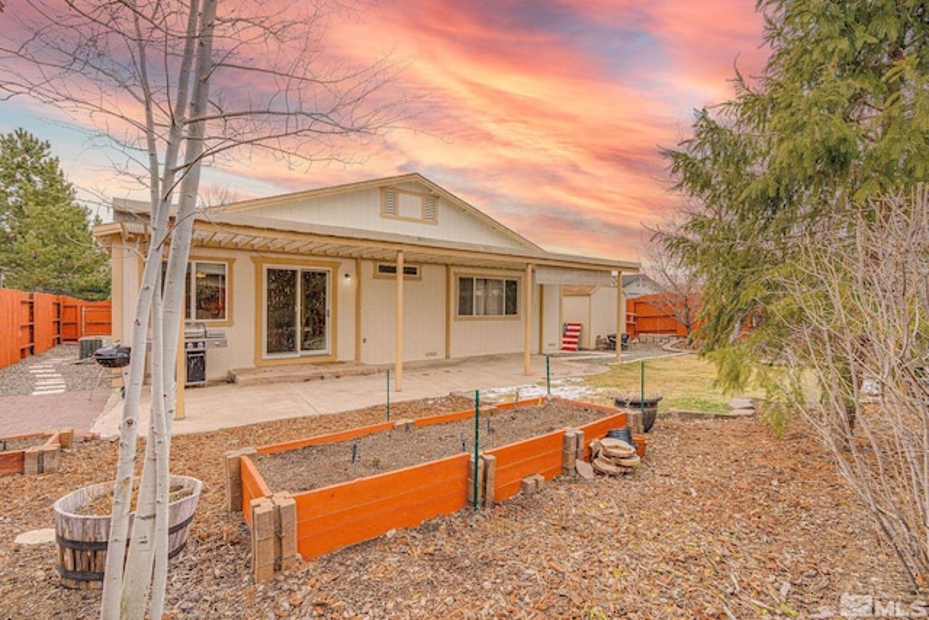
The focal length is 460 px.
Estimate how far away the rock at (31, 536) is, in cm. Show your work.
Edge pixels: (13, 540), (55, 535)
True size: about 25.7 cm
Apparent size = sqrt((55 - 13)^2 + (540 - 535)^2) = 42 px
Depth = focal length * true size / apparent size = 460 * 25.7 / 42 = 281.5 cm
